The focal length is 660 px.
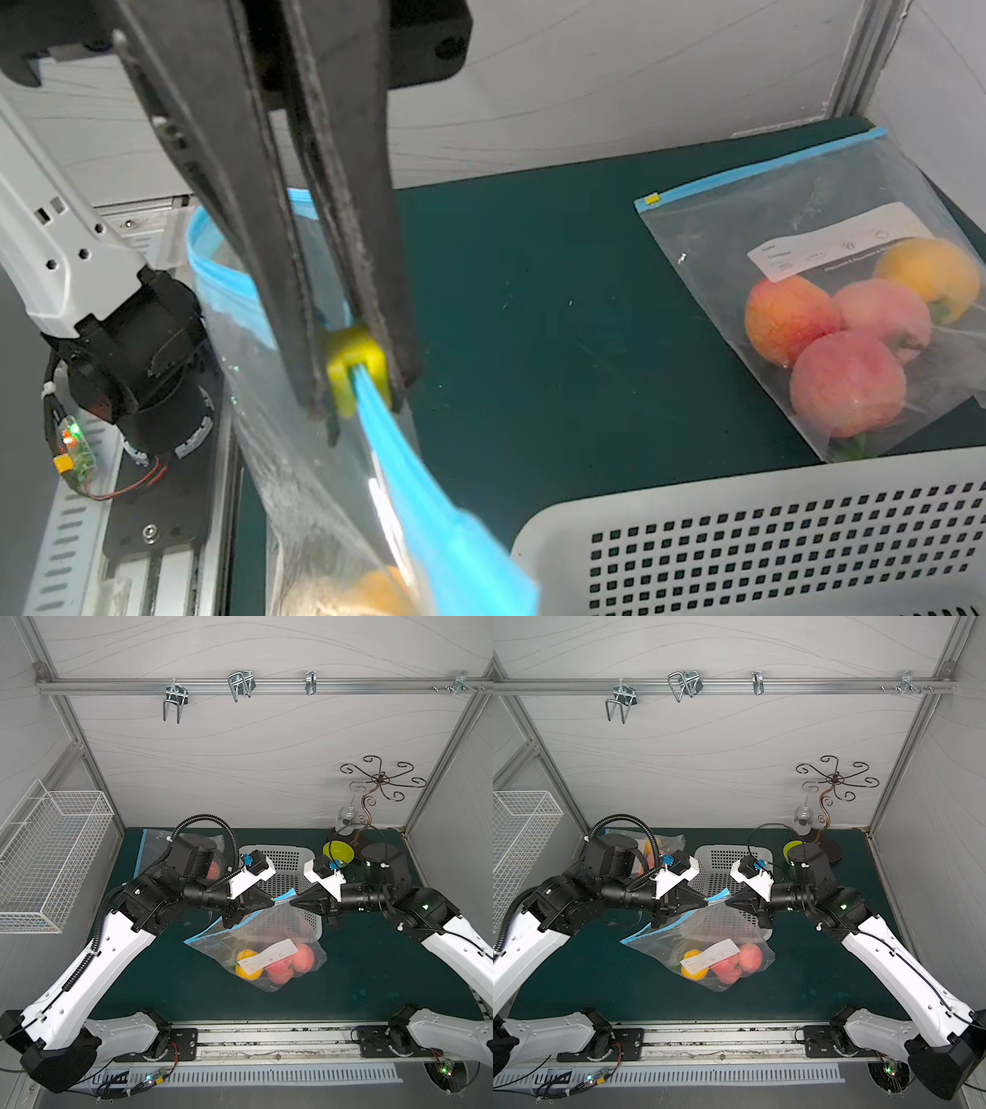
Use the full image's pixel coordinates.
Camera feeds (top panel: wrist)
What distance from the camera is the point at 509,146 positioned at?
758mm

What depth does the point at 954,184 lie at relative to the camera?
2.364 ft

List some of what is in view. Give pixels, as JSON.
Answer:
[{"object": "slider", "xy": [353, 365]}]

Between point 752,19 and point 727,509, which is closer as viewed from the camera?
point 727,509

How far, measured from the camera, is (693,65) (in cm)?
74.4

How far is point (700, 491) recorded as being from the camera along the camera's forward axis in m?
0.373

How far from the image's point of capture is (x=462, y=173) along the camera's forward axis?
30.31 inches

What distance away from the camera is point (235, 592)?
1.465 ft

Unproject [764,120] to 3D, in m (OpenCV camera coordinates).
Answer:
(0.324, -0.209, 0.808)

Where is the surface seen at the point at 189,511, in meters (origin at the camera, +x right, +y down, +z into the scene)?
(-0.224, 0.139, 0.470)

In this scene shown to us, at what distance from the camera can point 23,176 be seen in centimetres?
35.5

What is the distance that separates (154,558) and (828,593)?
455 mm

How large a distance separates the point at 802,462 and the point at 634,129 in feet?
1.348

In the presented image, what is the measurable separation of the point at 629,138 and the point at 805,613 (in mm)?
516

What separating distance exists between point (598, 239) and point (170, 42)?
2.009 ft

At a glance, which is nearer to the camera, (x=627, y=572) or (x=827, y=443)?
(x=627, y=572)

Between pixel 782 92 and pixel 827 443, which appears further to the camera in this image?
pixel 782 92

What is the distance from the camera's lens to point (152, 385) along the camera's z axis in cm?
43.8
